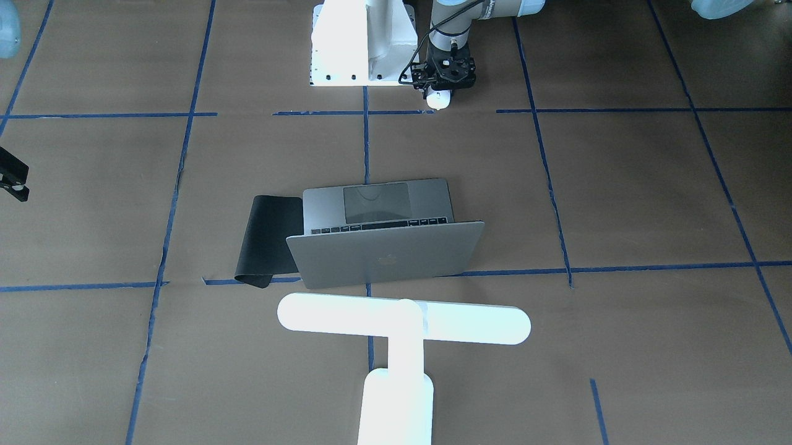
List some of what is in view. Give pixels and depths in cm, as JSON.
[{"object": "black mouse pad", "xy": [265, 253], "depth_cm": 83.9}, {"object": "grey laptop", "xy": [354, 236], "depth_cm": 65.0}, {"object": "white desk lamp", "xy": [396, 405], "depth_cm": 42.3}]
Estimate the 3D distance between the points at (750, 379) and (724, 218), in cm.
33.5
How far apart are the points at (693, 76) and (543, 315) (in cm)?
77.6
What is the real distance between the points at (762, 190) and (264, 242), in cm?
109.9
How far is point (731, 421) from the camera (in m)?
0.76
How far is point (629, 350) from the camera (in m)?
0.80
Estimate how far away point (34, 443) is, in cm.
69.6
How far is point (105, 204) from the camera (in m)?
0.87
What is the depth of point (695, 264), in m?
0.88
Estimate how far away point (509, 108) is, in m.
1.02
